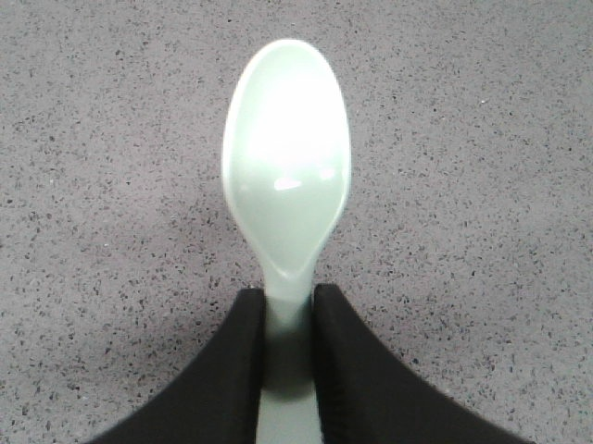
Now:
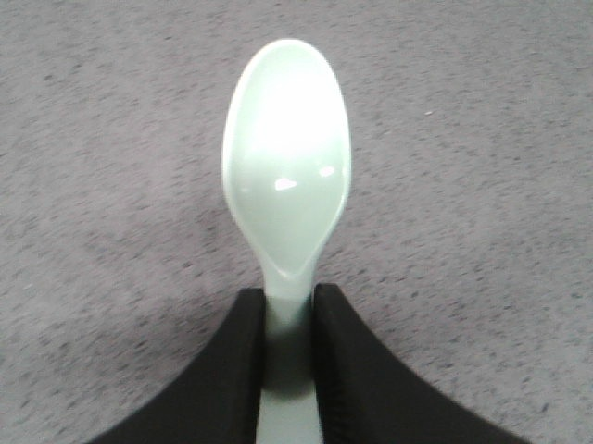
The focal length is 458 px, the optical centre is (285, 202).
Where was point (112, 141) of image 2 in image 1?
[180, 116]
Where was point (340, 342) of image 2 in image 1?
on the gripper
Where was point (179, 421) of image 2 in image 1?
on the gripper
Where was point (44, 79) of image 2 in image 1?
[116, 55]
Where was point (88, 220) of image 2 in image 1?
[159, 189]
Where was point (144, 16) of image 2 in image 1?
[209, 0]
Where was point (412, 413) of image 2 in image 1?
on the gripper
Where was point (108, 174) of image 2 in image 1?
[177, 147]
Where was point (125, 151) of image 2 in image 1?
[193, 126]
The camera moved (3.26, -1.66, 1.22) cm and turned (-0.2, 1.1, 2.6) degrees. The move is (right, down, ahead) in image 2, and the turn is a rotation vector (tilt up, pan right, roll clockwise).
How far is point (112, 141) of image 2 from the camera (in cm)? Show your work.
Same point in image 1: (180, 116)
Lens distortion: small
With the camera's turn undone = (180, 116) rotated by (0.2, -1.1, -2.6) degrees = (167, 119)
Parallax in x = 167 - 112 = 55 px
Pixels from centre = 167 - 285 = -118 px
Depth = (focal length * move right - pixels from centre * move ahead) / parallax = (458 * 3.26 - (-118) * 1.22) / 55 = (1493.08 - (-143.96)) / 55 = 1637.04 / 55 = 29.8 cm
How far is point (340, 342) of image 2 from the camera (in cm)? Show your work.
Same point in image 1: it moves with the camera, so can't triangulate
Depth by eye ≈ 8.8 cm
